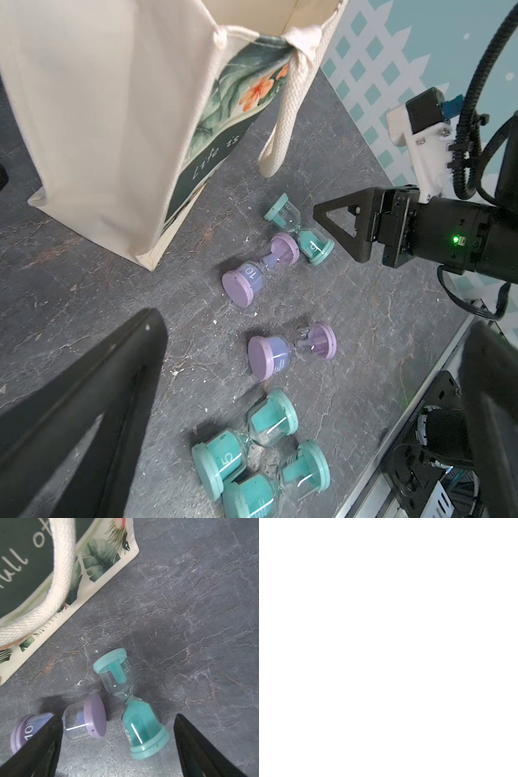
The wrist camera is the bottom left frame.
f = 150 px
Measured left/right from the fingertips, the lilac hourglass at [94, 717] sits 27 millimeters left.
Measured left/right from the fingertips, the teal hourglass at [136, 719] sits 16 millimeters right.
Moving straight along its axis, the tool tip reaches the level of the lilac hourglass at [94, 717] after 40 millimeters.
Only counting the approach direction, the teal hourglass at [136, 719] is forward of the fingertip plane by 36 millimeters.
